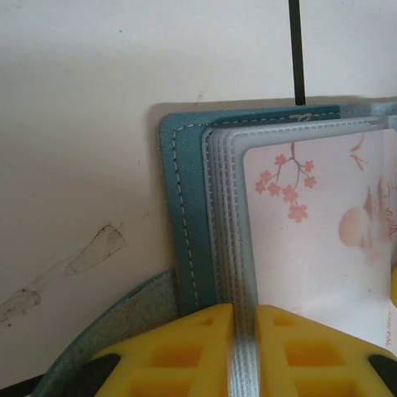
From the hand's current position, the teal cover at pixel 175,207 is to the left.
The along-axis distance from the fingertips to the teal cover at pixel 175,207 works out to 0.005 meters.
